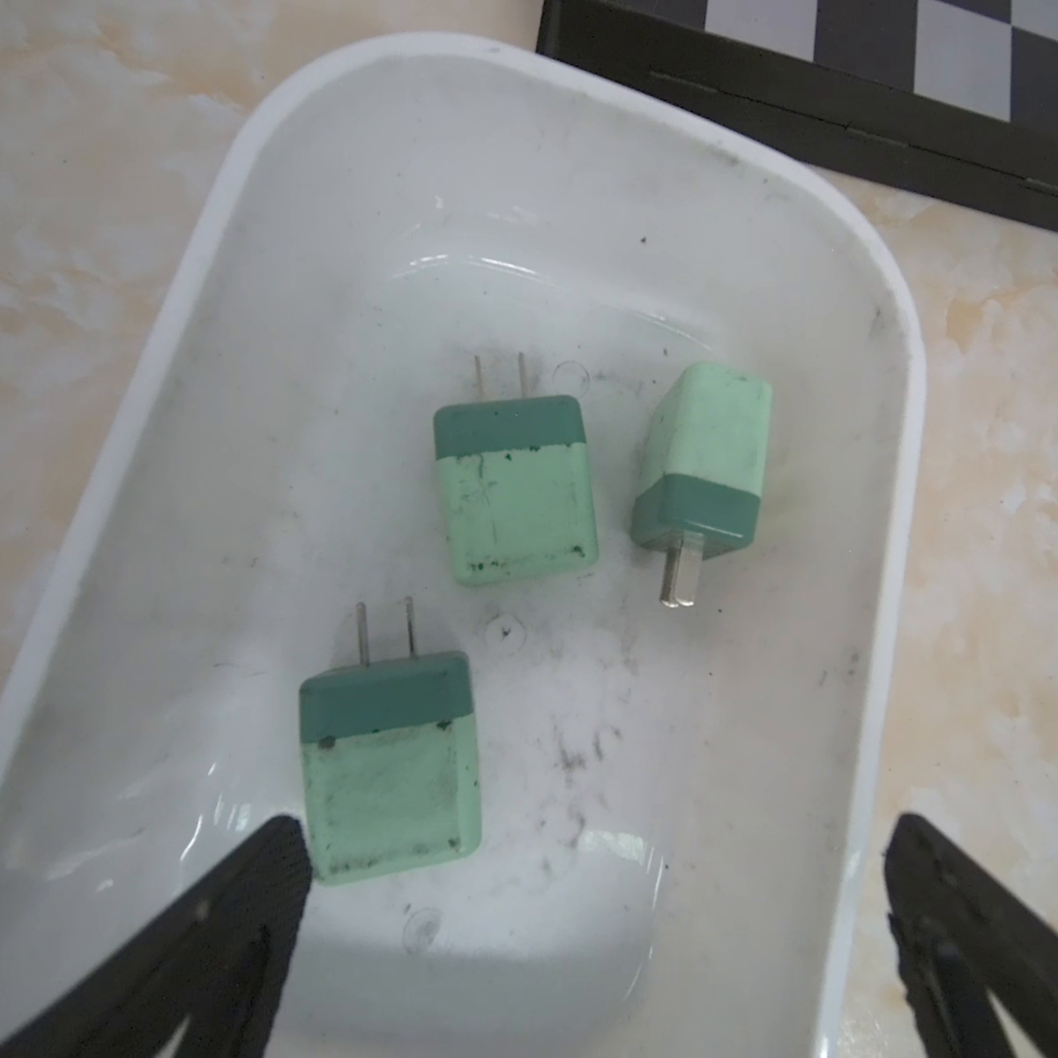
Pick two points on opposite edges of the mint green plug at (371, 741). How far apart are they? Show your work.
Actual size ≈ 4.0 cm
Edges: (302, 746), (475, 735)
Apparent size = √((475 − 302)² + (746 − 735)²) = 173 px
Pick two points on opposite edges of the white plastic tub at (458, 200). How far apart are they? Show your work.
Actual size ≈ 16.2 cm
Edges: (67, 536), (896, 613)
Apparent size = √((896 − 67)² + (613 − 536)²) = 833 px
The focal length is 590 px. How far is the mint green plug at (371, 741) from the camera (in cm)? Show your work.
Distance = focal length × actual size ÷ apparent size = 590 × 4.0 ÷ 173 = 13.6 cm
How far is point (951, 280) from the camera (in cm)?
22.6
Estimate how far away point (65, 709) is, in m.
0.108
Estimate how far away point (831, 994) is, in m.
0.116
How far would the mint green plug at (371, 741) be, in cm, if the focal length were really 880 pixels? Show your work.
Distance = focal length × actual size ÷ apparent size = 880 × 4.0 ÷ 173 = 20.3 cm
